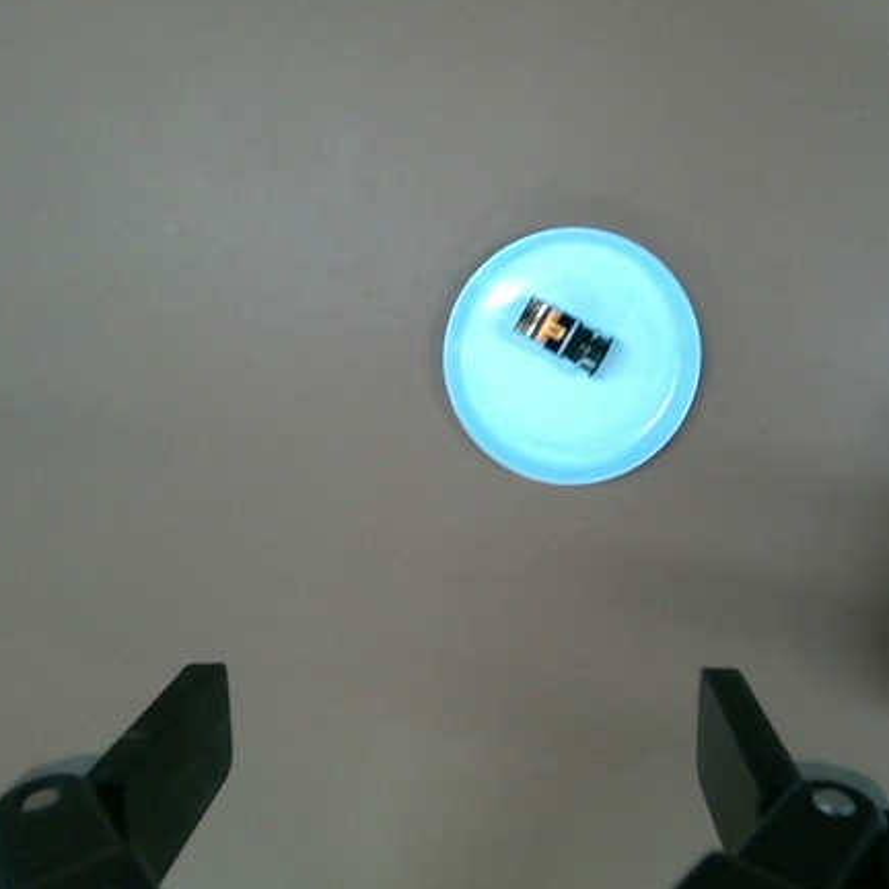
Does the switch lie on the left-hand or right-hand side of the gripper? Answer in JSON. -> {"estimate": "right"}
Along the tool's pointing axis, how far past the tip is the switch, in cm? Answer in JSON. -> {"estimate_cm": 40.3}
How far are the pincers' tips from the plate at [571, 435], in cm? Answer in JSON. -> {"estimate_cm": 43.5}
